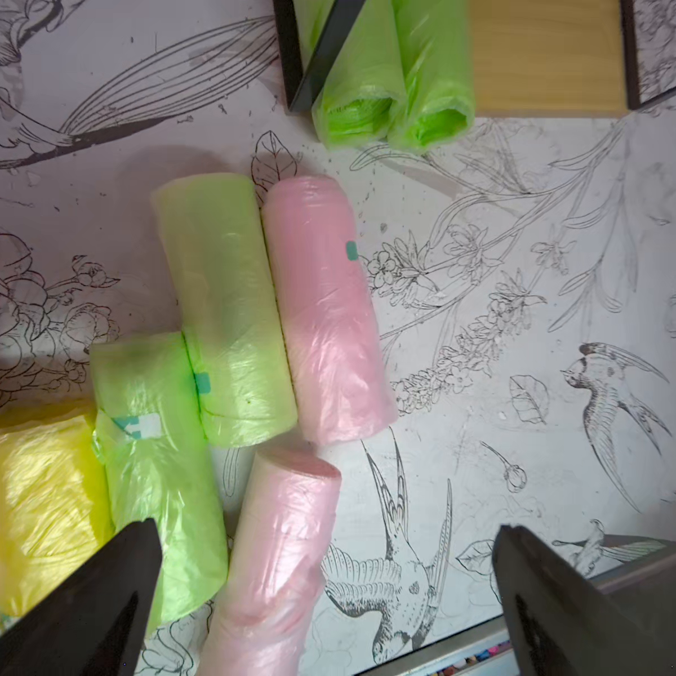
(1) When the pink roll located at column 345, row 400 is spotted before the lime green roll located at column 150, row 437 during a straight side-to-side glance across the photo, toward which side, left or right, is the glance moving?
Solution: Left
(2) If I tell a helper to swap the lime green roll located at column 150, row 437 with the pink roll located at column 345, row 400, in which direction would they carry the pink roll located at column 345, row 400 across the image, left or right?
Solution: Left
